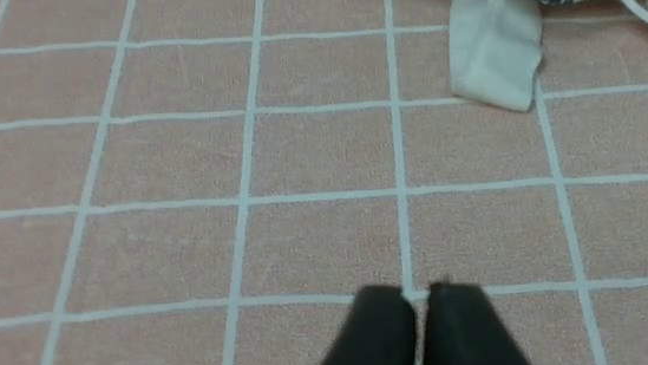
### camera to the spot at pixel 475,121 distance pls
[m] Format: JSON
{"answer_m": 0.339}

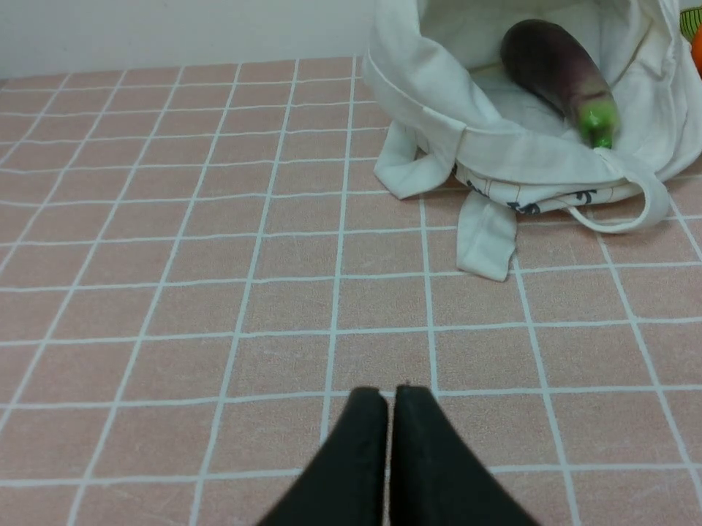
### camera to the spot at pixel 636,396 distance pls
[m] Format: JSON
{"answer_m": 0.278}

